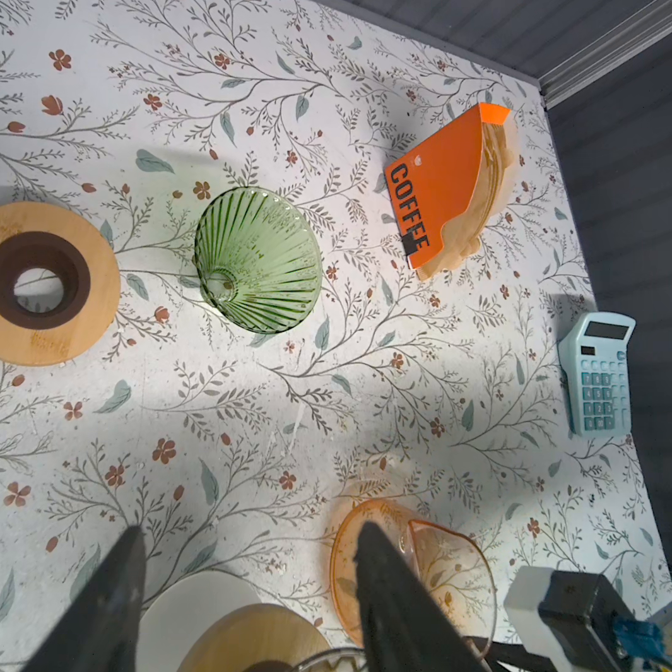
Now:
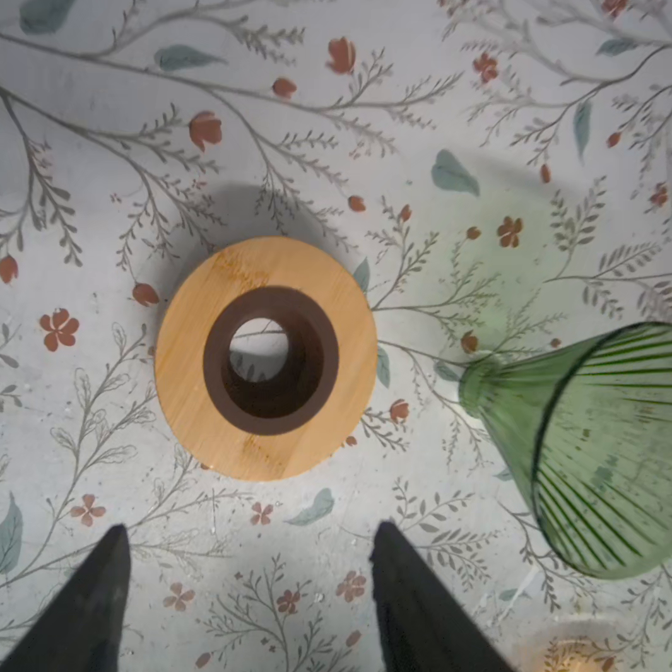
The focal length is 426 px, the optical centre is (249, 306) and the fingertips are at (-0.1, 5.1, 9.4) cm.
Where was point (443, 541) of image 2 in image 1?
[226, 399]
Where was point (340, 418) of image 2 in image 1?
[102, 306]
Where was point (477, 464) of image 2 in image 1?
[232, 339]
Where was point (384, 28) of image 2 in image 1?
[78, 88]
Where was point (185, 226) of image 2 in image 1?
out of view
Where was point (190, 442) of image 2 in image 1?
out of view
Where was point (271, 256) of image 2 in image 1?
[20, 213]
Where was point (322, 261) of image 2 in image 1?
[62, 213]
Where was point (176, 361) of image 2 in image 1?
out of view
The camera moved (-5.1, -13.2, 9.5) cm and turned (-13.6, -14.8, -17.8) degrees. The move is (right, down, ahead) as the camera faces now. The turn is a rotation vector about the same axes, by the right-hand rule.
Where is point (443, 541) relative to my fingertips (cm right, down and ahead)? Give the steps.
In image 1: (226, 399)
Lens distortion: small
With the camera's turn undone = (226, 399) rotated by (13.6, 14.8, 17.8) degrees = (324, 304)
Parallax in y = 304 - 541 = -237 px
Pixels from centre = 304 - 306 = -2 px
Depth = (focal length · move down - pixels from centre · move ahead) / parallax = (426 · (-13.2) - (-2) · 9.5) / (-237) = (-5623.2 - (-19)) / (-237) = -5604.2 / (-237) = 23.6 cm
Right of the camera ≈ 10.8 cm
Down from the camera ≈ 12.2 cm
From the fingertips = (right, down, depth) - fingertips = (10.8, 12.2, 23.6) - (-0.1, 5.1, 9.4) = (10.9, 7.1, 14.2) cm
Between the fingers? no
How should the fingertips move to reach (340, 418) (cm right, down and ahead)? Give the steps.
In image 1: (102, 306)
Lens distortion: small
With the camera's turn undone = (102, 306) rotated by (13.6, 14.8, 17.8) degrees = (235, 179)
Parallax in y = 179 - 418 = -239 px
Pixels from centre = 179 - 306 = -127 px
Depth = (focal length · move down - pixels from centre · move ahead) / parallax = (426 · (-13.2) - (-127) · 9.5) / (-239) = (-5623.2 - (-1206.5)) / (-239) = -4416.7 / (-239) = 18.5 cm
Right of the camera ≈ 3.9 cm
Down from the camera ≈ 4.6 cm
From the fingertips = (right, down, depth) - fingertips = (3.9, 4.6, 18.5) - (-0.1, 5.1, 9.4) = (4.0, -0.5, 9.1) cm
Between the fingers? no
